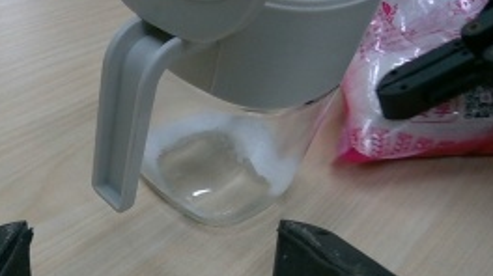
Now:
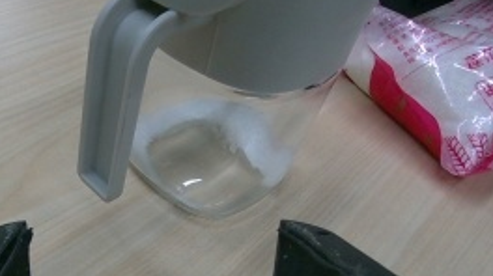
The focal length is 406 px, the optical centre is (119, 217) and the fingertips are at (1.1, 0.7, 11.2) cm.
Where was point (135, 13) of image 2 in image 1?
[144, 39]
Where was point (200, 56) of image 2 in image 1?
[205, 77]
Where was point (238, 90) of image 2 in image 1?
[241, 107]
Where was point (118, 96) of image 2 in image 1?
[129, 114]
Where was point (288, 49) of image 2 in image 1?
[287, 69]
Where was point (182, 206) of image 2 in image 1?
[191, 215]
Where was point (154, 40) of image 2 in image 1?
[162, 63]
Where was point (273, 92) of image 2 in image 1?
[275, 108]
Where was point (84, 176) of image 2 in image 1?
[98, 188]
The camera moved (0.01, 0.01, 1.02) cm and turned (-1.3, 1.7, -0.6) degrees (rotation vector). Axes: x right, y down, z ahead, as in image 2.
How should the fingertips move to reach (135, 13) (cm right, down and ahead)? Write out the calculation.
Same point in image 1: (144, 39)
Lens distortion: small
Without the rotation = (144, 39) rotated by (1.3, -1.7, 0.6) degrees = (134, 28)
Shift in y = 28 - 13 = 15 px
Pixels from centre = 28 - 217 = -189 px
Depth = (focal length × move down - pixels from centre × move ahead) / shift = (406 × 0.01 - (-189) × 1.02) / 15 = (4.06 - (-192.78)) / 15 = 196.84 / 15 = 13.1 cm
Right of the camera = (x - centre x) × depth / focal length = (135 - 119) × 13.1 / 406 = 0.5 cm
Down from the camera = (y - centre y) × depth / focal length = (13 - 217) × 13.1 / 406 = -6.6 cm
Offset = (right, down, depth) - fingertips = (0.5, -6.6, 13.1) - (1.1, 0.7, 11.2) = (-0.6, -7.3, 1.9) cm
If I closed now, would that point be between the fingertips? no
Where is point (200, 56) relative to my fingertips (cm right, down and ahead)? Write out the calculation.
Same point in image 1: (205, 77)
Lens distortion: small
Without the rotation = (205, 77) rotated by (1.3, -1.7, 0.6) degrees = (195, 68)
Shift in y = 68 - 56 = 12 px
Pixels from centre = 68 - 217 = -149 px
Depth = (focal length × move down - pixels from centre × move ahead) / shift = (406 × 0.01 - (-149) × 1.02) / 12 = (4.06 - (-151.98)) / 12 = 156.04 / 12 = 13.0 cm
Right of the camera = (x - centre x) × depth / focal length = (200 - 119) × 13.0 / 406 = 2.6 cm
Down from the camera = (y - centre y) × depth / focal length = (56 - 217) × 13.0 / 406 = -5.2 cm
Offset = (right, down, depth) - fingertips = (2.6, -5.2, 13.0) - (1.1, 0.7, 11.2) = (1.5, -5.9, 1.8) cm
If I closed now, would that point be between the fingertips? no
